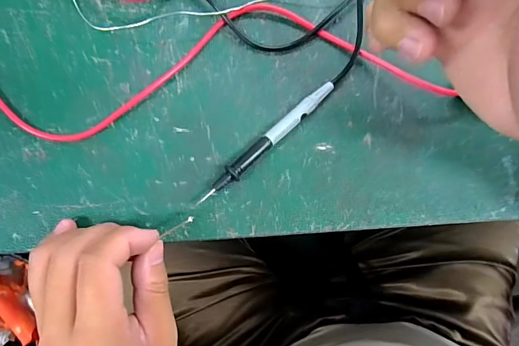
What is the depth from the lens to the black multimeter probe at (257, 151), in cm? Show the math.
Opposite edges: (196, 205), (333, 82)
Real size across the line of sight ≈ 11.8 cm
Size in the image = √((333 − 196)² + (205 − 82)²) = 184 px
Focal length ≈ 380 px
Distance from the camera = focal length × real size / size in the image = 380 × 11.8 / 184 = 24.4 cm
